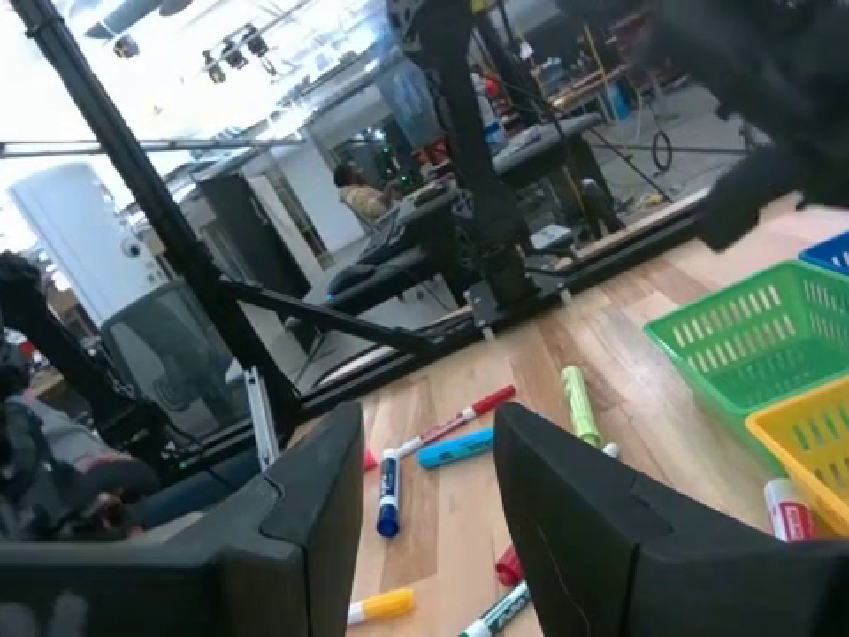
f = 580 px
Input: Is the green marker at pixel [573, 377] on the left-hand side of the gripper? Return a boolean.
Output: False
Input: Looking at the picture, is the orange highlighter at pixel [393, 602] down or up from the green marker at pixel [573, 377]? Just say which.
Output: Down.
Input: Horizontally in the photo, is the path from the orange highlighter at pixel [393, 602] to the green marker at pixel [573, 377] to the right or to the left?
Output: Right.
